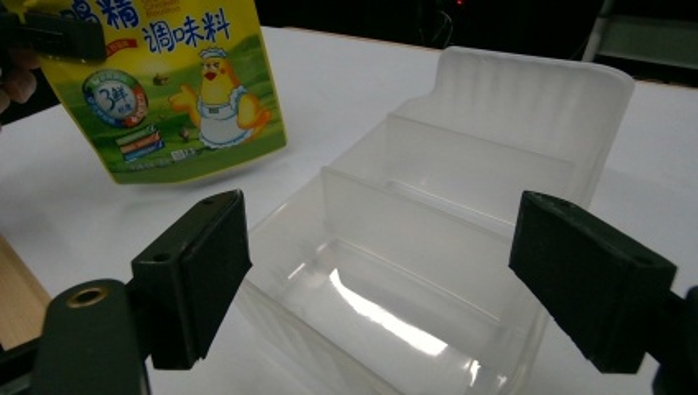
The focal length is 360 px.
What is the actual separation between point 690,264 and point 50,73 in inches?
16.80

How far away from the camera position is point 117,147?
0.28 meters

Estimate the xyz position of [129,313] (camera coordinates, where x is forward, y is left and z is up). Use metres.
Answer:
(0.056, 0.035, -0.018)

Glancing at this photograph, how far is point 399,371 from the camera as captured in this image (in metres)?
0.18

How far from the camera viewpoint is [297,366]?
0.630 ft

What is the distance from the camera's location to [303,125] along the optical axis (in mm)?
380

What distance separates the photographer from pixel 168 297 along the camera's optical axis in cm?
6.4

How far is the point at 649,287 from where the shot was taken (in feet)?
0.21

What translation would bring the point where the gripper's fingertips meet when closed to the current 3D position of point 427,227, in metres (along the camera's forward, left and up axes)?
(0.078, -0.033, -0.010)

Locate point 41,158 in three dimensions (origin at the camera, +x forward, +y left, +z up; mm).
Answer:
(383, 331, 41)

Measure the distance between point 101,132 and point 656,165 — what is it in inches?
16.97

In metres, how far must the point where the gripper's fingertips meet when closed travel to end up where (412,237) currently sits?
0.10

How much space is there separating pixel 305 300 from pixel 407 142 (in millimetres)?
130

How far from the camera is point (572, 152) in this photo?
24.0cm

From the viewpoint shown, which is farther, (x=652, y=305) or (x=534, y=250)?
(x=534, y=250)

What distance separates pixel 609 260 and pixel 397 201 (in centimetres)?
12.6

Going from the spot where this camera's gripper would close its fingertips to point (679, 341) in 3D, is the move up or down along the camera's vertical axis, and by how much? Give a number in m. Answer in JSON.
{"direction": "down", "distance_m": 0.018}

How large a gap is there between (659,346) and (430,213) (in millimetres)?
119

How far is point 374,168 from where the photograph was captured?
10.75 inches

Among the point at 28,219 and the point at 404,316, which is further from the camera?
the point at 28,219

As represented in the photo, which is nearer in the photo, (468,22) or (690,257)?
(690,257)

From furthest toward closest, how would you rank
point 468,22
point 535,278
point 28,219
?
point 468,22 > point 28,219 > point 535,278

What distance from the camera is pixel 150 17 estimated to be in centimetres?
23.7

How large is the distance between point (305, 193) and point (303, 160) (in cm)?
12.1

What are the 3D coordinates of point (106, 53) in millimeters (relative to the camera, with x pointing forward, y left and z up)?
(240, 164, 97)

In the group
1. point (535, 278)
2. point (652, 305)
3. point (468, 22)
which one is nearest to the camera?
point (652, 305)

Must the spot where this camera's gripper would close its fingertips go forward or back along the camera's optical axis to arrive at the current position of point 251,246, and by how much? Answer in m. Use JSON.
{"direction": "forward", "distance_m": 0.087}
